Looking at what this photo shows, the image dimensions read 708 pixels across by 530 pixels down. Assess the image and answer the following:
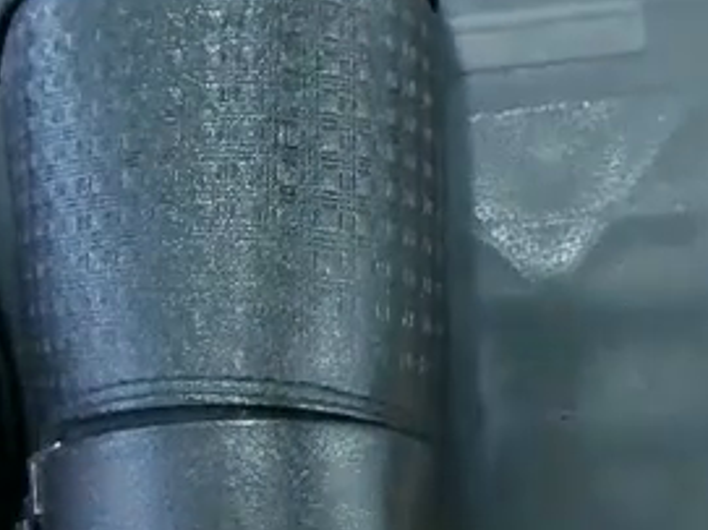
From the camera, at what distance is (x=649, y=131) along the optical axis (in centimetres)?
22.7

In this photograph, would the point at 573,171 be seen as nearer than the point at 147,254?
No

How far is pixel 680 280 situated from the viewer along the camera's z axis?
0.739ft

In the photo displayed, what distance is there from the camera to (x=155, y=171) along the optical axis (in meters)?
0.121

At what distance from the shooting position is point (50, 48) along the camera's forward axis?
5.09 inches

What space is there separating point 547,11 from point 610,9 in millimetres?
16

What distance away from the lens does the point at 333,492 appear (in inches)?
4.46

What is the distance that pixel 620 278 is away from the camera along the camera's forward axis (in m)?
0.228

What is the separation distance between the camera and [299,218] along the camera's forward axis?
0.398 ft

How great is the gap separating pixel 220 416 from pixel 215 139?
0.035 metres

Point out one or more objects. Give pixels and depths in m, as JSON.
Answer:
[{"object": "stand", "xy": [701, 309], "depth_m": 0.224}]

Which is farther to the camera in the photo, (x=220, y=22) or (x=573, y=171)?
(x=573, y=171)

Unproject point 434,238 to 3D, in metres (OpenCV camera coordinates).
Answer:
(0.011, -0.004, 0.134)

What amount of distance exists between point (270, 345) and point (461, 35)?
0.142m

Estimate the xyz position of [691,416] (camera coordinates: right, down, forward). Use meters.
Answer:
(0.084, 0.037, 0.224)

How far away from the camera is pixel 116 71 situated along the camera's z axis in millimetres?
125

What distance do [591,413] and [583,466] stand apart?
0.013 meters
